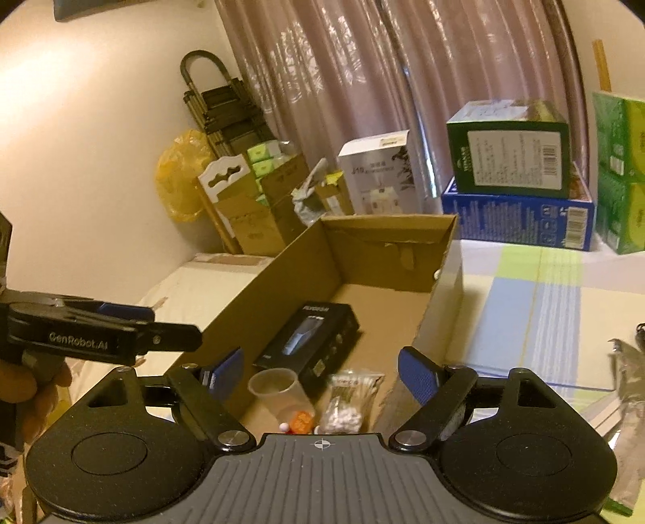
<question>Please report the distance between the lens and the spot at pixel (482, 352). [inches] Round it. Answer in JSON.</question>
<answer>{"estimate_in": 13}</answer>
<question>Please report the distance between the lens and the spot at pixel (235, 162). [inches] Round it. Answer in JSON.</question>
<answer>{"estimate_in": 59}</answer>
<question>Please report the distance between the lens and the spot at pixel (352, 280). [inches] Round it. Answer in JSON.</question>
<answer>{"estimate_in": 20}</answer>
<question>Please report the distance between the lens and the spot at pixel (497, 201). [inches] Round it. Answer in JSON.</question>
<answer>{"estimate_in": 17}</answer>
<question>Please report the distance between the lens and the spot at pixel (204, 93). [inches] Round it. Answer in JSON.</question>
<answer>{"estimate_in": 59}</answer>
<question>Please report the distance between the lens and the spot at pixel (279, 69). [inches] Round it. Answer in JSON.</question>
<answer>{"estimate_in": 59}</answer>
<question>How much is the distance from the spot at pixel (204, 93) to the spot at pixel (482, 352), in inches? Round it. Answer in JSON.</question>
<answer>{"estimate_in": 76}</answer>
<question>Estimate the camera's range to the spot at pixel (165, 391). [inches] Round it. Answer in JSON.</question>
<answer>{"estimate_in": 3}</answer>
